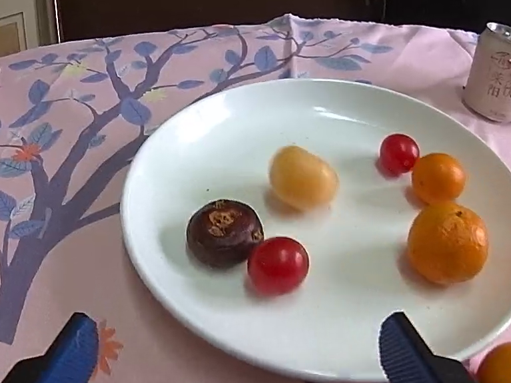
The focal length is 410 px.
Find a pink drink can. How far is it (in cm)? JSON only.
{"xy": [500, 72], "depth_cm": 31.4}
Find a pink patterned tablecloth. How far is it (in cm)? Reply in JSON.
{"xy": [43, 240], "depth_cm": 24.8}
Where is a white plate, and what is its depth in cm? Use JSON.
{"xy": [310, 126], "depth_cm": 31.6}
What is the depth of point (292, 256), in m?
0.20
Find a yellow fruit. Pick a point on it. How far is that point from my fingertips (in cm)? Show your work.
Where the fingertips would meet: pixel (237, 318), depth ~ 13.1 cm
Yellow fruit: pixel (302, 176), depth ~ 23.6 cm
Ahead = object depth - fingertip depth = 23.6 - 13.1 = 10.5 cm
Right of the fingertips ~ 3.7 cm
Down from the fingertips ~ -5.6 cm
Straight-line distance = sqrt(ahead**2 + right**2 + down**2) = sqrt(10.5**2 + 3.7**2 + (-5.6)**2) = 12.5 cm
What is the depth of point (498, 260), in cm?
20.7
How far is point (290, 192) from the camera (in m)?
0.24
